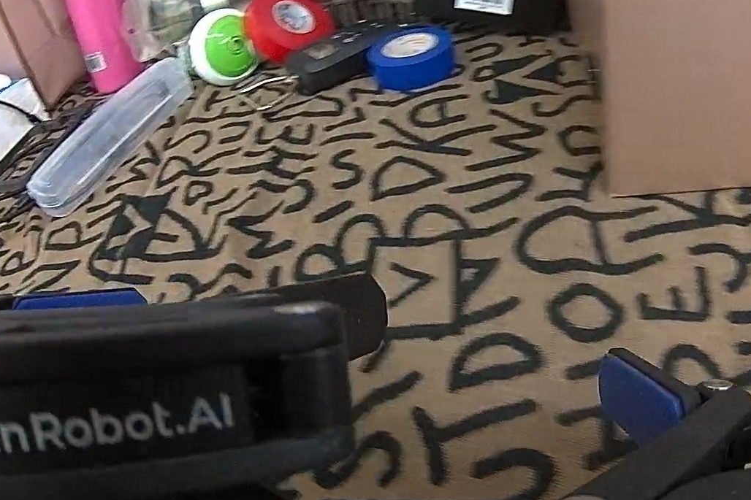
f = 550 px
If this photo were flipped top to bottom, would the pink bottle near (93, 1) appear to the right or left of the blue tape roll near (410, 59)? Left
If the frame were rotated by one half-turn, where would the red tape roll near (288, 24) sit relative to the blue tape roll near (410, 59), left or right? Right
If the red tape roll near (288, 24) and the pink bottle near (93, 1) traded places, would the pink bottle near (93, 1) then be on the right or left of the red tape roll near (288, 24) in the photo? Right
